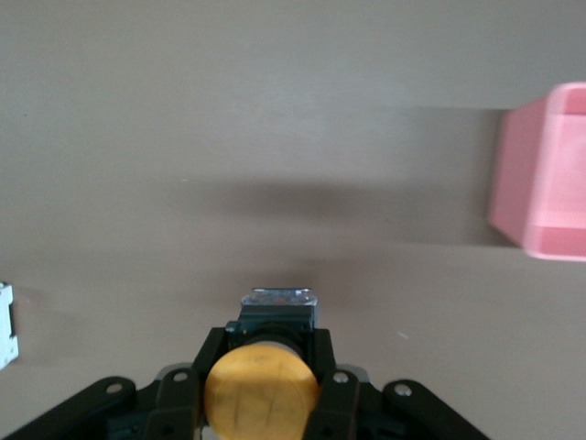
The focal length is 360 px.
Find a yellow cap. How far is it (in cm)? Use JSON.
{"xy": [261, 391], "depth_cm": 11.4}
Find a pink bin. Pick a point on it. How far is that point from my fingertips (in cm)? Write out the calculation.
Where the fingertips would meet: at (271, 350), depth: about 16.4 cm
Pink bin: at (537, 203), depth: about 22.9 cm
Forward = object depth - fingertip depth = 22.9 - 16.4 = 6.5 cm
Right of the fingertips: about 16.9 cm
Down from the fingertips: about -7.1 cm
Total distance = sqrt(forward^2 + right^2 + down^2) = sqrt(6.5^2 + 16.9^2 + (-7.1)^2) = 19.4 cm
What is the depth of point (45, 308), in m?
0.33
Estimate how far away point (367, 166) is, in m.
0.29
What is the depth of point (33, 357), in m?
0.34
